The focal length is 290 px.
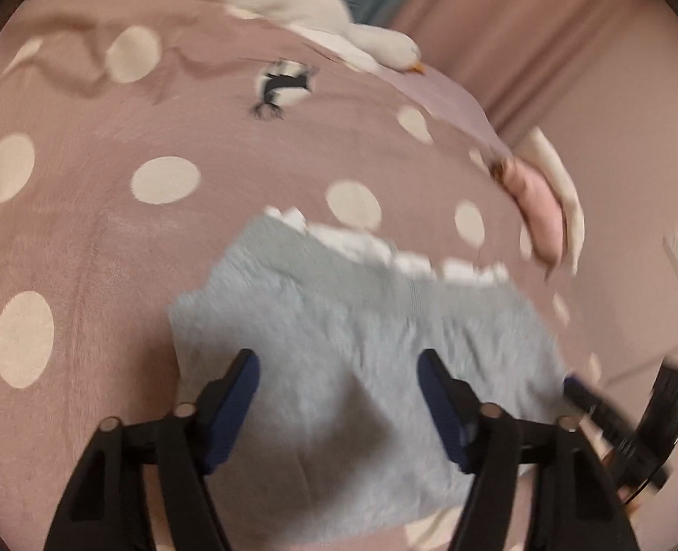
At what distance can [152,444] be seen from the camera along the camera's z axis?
2.24 inches

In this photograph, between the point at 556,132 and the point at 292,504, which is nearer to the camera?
the point at 292,504

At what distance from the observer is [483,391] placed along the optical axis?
0.711 ft

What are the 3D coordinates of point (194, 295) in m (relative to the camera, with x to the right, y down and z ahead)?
(-0.099, 0.013, 0.177)

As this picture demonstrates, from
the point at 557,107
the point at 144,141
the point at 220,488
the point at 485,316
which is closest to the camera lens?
the point at 220,488

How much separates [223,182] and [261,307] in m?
0.136

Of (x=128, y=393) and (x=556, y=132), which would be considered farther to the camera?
(x=556, y=132)

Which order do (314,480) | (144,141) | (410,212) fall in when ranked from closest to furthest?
1. (314,480)
2. (144,141)
3. (410,212)

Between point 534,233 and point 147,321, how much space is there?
0.622m

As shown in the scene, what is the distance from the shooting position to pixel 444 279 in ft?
0.898

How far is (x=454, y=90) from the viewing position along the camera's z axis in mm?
817

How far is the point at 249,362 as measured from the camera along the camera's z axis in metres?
0.102

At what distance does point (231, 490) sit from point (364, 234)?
0.257m

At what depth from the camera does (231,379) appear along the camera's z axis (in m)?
0.089

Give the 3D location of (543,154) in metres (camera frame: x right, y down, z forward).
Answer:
(0.382, -0.231, 0.400)

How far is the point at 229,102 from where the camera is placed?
0.267 m

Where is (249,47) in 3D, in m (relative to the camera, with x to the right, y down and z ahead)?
(-0.111, -0.281, 0.256)

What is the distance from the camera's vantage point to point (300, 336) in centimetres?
19.1

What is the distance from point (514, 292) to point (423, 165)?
0.709ft

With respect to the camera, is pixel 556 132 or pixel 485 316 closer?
pixel 485 316

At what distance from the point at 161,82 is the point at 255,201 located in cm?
19.4

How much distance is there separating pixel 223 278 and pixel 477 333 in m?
0.233

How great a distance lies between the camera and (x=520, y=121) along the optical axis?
41.74 inches
